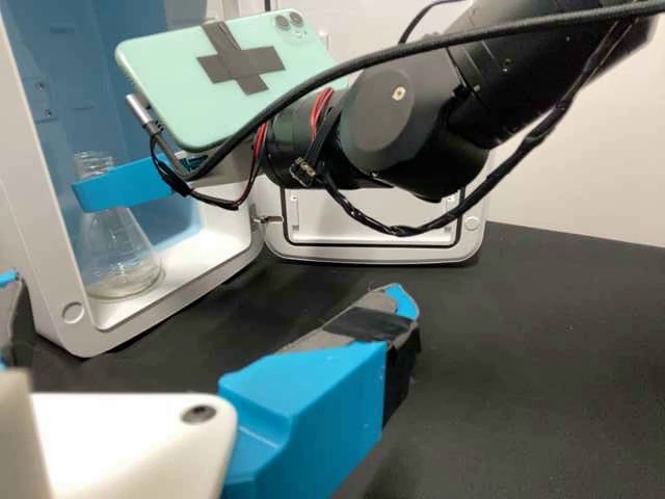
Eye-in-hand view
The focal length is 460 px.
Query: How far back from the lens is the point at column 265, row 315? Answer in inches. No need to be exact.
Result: 19 in.
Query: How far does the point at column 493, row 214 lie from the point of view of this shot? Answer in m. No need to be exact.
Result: 0.68 m.
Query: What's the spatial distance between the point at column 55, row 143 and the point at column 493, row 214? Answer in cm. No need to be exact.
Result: 58 cm.
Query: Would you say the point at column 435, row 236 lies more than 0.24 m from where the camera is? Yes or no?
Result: Yes.
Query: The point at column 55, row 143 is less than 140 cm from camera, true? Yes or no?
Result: Yes.
